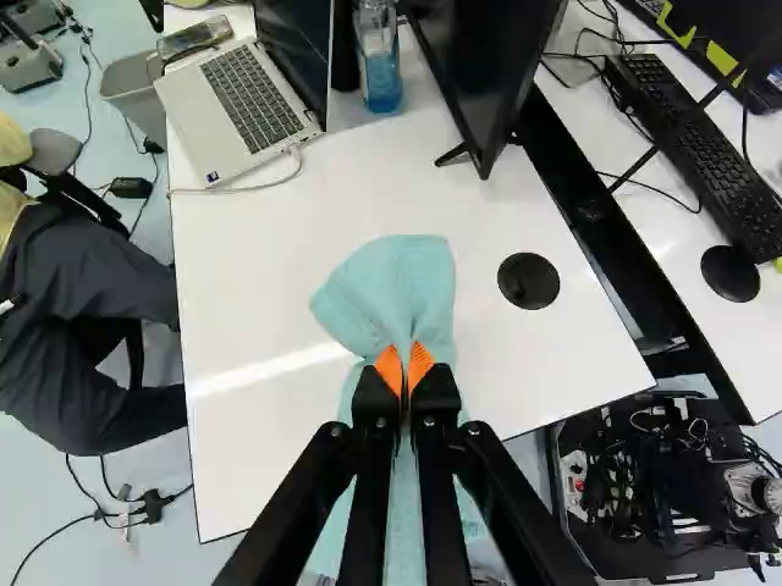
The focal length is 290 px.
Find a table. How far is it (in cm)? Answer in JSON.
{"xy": [268, 280], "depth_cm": 43.5}
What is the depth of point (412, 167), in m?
0.50
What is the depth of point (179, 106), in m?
0.53
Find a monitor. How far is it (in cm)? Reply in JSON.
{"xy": [484, 75], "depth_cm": 34.7}
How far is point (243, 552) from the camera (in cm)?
8.2
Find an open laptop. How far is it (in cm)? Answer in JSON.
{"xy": [251, 104], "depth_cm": 53.1}
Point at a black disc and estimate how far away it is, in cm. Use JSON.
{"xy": [530, 280], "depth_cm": 42.5}
